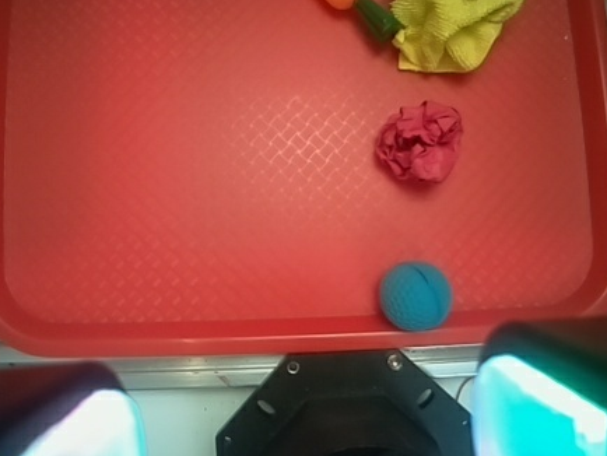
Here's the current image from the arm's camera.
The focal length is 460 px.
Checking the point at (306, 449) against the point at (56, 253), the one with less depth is the point at (306, 449).
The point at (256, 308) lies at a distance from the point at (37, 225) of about 14.9 cm.
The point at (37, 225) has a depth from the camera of 28.8 cm.
